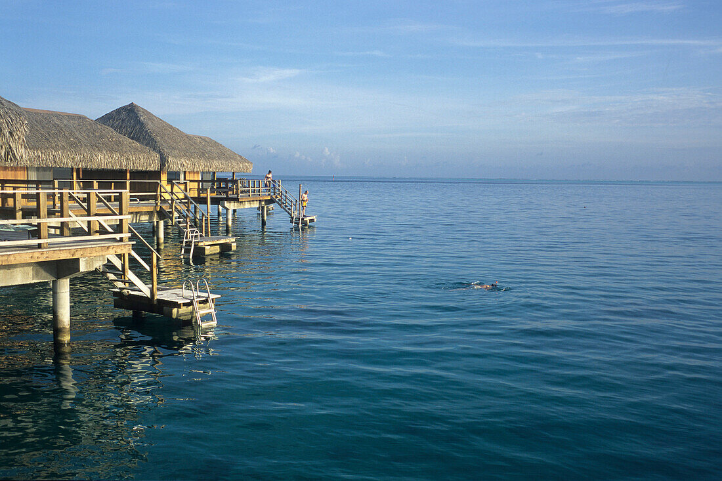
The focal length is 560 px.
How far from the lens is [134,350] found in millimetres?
13164

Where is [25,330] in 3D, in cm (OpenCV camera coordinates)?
(-854, 229, 1434)

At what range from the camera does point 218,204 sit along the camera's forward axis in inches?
1458

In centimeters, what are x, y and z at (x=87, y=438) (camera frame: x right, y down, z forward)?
(-430, 311, 885)

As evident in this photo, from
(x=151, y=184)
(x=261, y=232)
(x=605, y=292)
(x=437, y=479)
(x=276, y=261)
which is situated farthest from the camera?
(x=261, y=232)

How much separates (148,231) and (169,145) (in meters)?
9.07

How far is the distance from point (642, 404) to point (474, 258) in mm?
17903

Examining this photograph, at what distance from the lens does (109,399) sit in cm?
1034

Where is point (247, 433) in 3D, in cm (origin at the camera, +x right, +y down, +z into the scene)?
(-184, 313, 912)

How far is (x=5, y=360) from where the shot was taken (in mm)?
12125

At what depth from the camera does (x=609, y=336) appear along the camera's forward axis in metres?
14.7

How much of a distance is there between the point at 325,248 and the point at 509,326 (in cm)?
1775

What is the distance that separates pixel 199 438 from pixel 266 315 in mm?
7545

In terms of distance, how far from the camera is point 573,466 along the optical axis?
824 cm

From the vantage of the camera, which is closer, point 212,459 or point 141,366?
point 212,459

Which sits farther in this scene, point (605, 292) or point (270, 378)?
point (605, 292)

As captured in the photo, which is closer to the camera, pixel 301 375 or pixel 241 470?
pixel 241 470

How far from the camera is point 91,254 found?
448 inches

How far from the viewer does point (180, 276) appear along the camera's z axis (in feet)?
72.1

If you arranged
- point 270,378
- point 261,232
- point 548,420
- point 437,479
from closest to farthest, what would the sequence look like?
point 437,479, point 548,420, point 270,378, point 261,232

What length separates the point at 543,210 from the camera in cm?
7044

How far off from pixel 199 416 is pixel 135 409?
1.23 metres

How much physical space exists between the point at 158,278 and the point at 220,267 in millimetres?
3617
